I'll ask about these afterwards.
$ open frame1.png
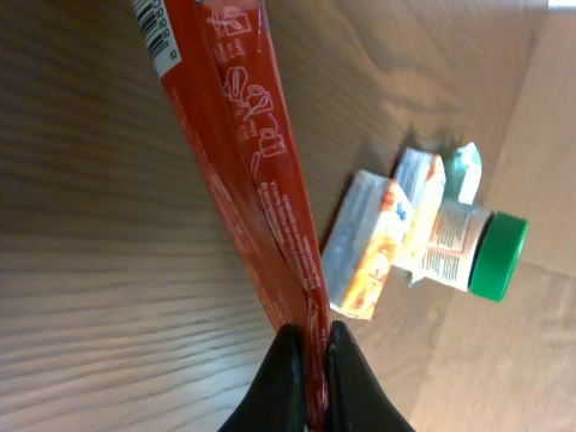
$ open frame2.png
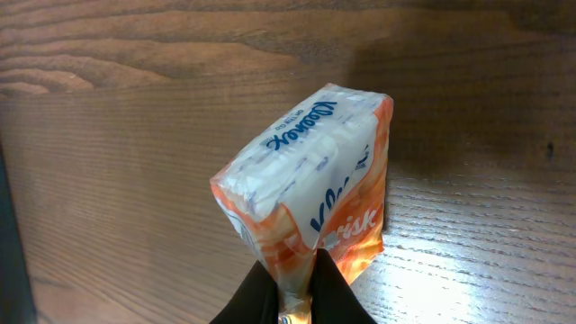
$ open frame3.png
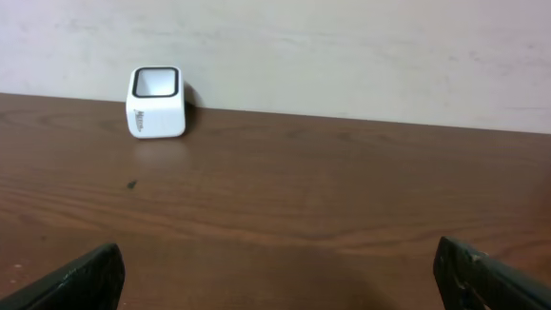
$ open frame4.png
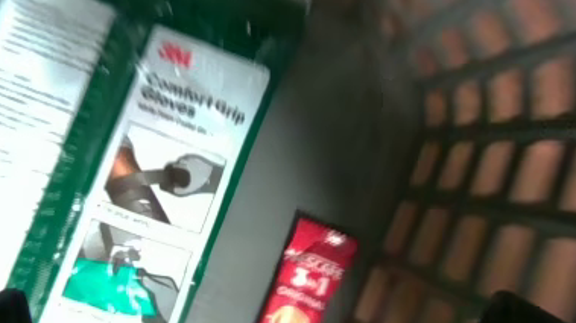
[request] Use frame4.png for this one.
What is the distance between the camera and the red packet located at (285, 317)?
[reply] 25.5 cm
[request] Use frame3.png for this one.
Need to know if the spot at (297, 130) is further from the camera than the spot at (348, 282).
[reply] yes
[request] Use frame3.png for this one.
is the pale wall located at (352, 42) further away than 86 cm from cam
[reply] no
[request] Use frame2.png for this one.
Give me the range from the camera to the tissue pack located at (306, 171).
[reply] 7.2 cm
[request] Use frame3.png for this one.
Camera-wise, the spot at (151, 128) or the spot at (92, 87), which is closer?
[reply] the spot at (151, 128)
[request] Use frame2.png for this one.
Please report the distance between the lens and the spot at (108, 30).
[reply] 18.8 cm
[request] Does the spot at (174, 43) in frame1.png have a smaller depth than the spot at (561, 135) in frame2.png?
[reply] yes
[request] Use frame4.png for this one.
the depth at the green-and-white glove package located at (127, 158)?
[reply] 23.0 cm
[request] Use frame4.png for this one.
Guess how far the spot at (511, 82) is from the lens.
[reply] 21.3 cm
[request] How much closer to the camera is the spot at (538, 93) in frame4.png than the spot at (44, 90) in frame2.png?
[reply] 3.5 cm
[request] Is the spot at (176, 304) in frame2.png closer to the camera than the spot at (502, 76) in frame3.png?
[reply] yes
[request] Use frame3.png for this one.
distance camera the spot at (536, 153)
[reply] 52.3 cm
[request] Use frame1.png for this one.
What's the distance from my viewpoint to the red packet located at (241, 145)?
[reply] 7.3 cm
